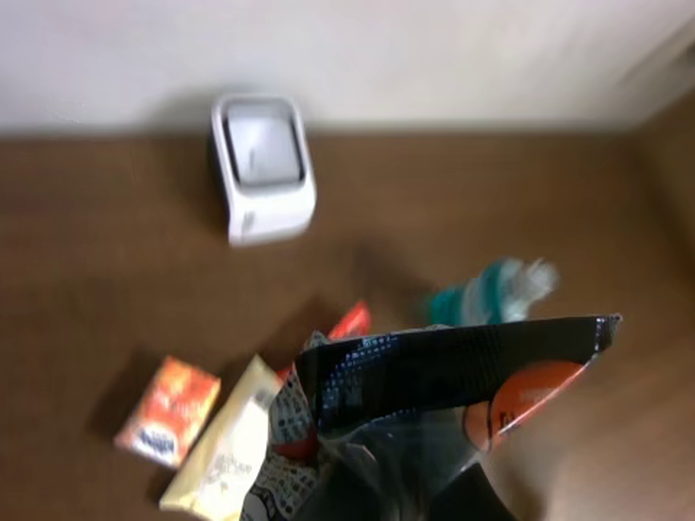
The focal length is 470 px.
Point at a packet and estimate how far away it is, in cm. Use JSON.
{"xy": [158, 433], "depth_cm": 37.5}
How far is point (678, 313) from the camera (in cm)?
81.5
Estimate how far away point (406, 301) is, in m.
0.56
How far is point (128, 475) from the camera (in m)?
0.38
